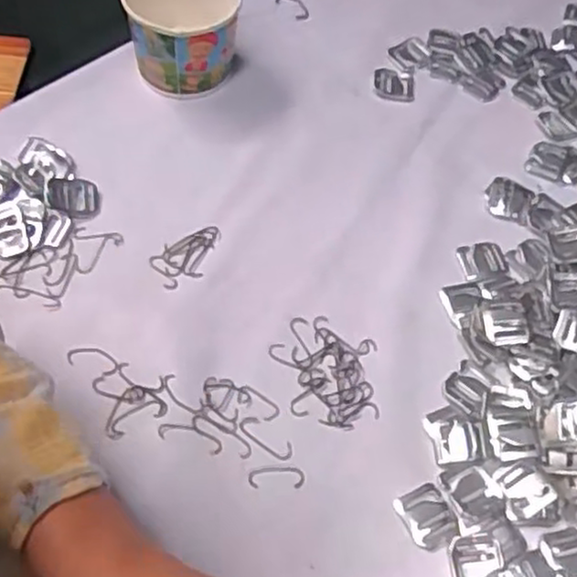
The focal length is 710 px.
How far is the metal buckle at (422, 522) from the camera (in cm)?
43.1
